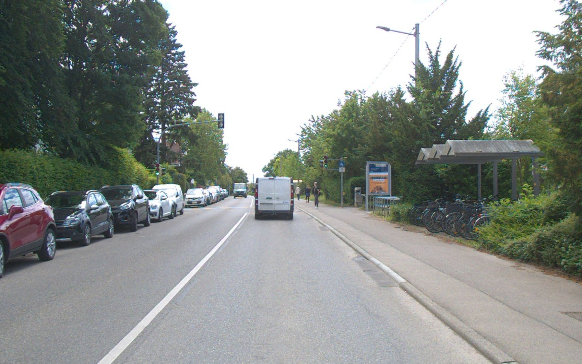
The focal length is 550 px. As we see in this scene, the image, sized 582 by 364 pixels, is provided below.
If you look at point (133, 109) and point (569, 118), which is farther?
point (133, 109)

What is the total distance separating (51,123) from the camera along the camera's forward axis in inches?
1049

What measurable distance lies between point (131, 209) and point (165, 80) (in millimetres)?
61998

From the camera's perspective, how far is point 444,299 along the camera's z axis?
24.4 feet

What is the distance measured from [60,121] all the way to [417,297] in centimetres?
2147

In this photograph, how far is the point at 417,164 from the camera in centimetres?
2312

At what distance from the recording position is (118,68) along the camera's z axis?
96.5ft

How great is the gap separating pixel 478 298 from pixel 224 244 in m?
8.21

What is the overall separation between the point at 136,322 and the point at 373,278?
14.5 ft

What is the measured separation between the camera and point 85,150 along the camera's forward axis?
27.1 meters

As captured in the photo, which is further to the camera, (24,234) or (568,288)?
(24,234)

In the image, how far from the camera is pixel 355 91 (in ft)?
156

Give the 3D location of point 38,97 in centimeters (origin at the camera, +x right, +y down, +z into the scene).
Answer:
(-1192, -380, 2627)

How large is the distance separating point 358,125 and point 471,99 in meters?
20.3

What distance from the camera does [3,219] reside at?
10.2 metres

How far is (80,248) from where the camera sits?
14.6 m

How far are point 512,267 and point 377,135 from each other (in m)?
25.0

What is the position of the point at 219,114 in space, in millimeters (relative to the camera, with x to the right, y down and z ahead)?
(-5133, -4629, 39803)

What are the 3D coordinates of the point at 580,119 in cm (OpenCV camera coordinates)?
(458, -94, 876)

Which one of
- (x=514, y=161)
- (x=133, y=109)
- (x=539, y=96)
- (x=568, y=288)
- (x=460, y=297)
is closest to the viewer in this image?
(x=460, y=297)

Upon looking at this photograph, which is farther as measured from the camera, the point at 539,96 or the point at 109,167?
the point at 109,167

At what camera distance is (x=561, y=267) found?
9.94 meters

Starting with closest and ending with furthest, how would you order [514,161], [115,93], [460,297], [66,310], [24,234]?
1. [66,310]
2. [460,297]
3. [24,234]
4. [514,161]
5. [115,93]
